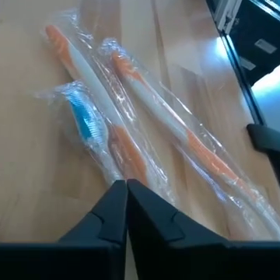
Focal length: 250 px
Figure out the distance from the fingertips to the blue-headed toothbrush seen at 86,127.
3.7 centimeters
